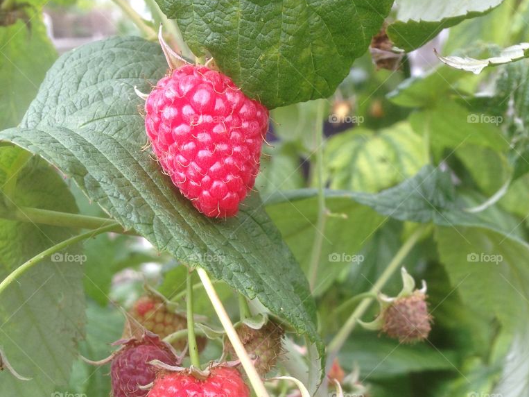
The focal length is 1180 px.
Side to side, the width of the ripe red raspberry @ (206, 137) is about 0.019 metres.
